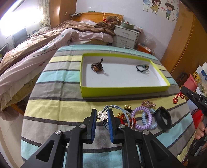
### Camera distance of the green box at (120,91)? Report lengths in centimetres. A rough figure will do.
17 cm

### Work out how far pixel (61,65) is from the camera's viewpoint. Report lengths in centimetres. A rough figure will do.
23 cm

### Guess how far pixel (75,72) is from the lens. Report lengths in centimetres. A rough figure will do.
22 cm

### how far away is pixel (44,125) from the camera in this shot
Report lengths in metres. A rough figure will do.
0.11 m

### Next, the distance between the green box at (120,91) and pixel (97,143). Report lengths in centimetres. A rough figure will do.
11 cm

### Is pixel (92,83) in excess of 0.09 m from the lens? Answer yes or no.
Yes

